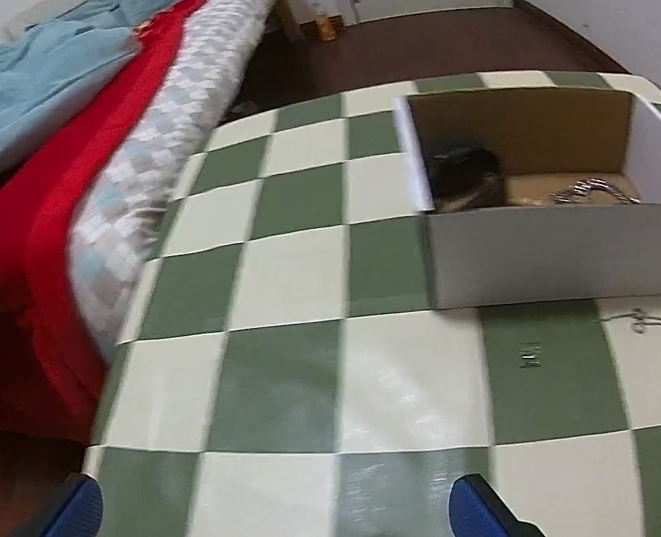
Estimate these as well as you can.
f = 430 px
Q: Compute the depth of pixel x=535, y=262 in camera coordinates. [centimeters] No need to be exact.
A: Around 20 centimeters.
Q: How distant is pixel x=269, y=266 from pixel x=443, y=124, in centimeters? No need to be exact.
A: About 16 centimeters apart.
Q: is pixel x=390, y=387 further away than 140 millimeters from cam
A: Yes
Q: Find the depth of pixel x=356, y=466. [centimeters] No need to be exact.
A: 18 centimeters or so.
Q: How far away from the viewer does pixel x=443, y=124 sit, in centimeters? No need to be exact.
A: Approximately 27 centimeters.
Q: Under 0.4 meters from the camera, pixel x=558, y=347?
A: Yes
